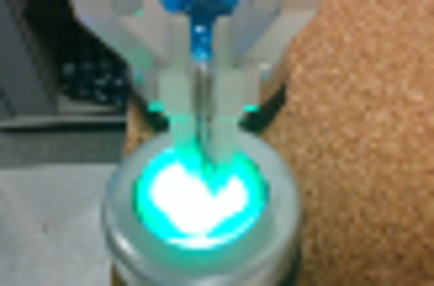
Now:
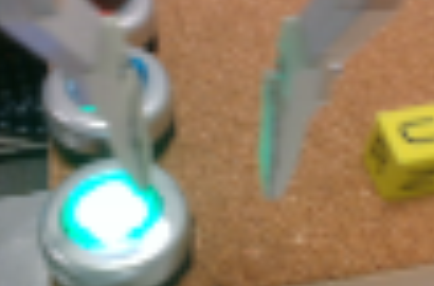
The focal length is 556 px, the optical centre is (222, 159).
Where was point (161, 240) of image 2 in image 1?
[261, 244]
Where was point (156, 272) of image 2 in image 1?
out of view
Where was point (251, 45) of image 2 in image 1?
[393, 0]
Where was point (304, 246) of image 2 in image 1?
out of view
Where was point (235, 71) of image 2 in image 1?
[370, 31]
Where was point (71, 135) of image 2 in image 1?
[156, 88]
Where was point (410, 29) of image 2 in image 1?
out of view
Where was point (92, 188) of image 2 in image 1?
[176, 158]
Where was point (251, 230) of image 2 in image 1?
[380, 241]
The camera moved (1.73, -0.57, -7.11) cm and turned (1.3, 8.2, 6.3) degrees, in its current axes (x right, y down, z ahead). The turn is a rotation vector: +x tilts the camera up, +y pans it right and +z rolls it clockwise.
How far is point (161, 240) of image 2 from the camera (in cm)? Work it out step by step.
In image 1: (261, 244)
Lens distortion: small
Corrected for the turn = (261, 244) rotated by (-1.3, -8.2, -6.3) degrees = (191, 256)
Parallax in x = 191 − 161 = 30 px
Pixels from centre = 191 − 222 = -31 px
Depth = (focal length × move right − pixels from centre × move ahead) ÷ parallax = (556 × 1.73 − (-31) × (-7.11)) ÷ 30 = (961.88 − 220.41) ÷ 30 = 741.47 ÷ 30 = 24.7 cm
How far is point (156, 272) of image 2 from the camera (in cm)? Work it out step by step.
In image 1: out of view, so can't triangulate
Estimated depth ≈ 24.6 cm
